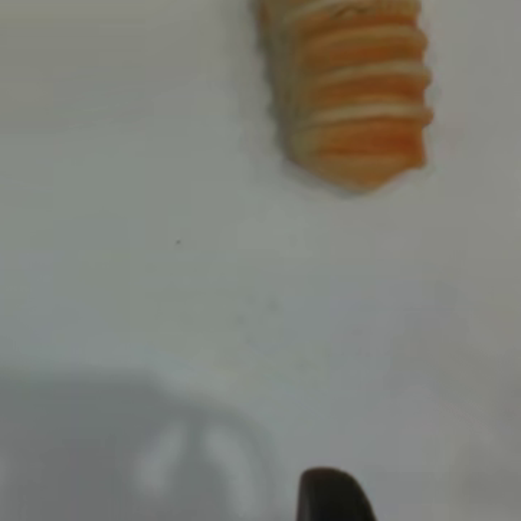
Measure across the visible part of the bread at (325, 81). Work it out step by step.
True size ≈ 6.9 cm
Endpoints: (269, 85), (429, 74)
Apparent size = √((429 − 269)² + (85 − 74)²) = 160 px
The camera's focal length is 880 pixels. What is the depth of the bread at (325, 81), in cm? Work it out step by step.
Depth = focal length × true size / apparent size = 880 × 6.9 / 160 = 38.0 cm
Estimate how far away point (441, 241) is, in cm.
39.5
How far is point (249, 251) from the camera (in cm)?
38.7
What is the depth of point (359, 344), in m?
0.387
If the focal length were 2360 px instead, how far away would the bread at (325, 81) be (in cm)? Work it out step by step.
Depth = focal length × true size / apparent size = 2360 × 6.9 / 160 = 101.8 cm
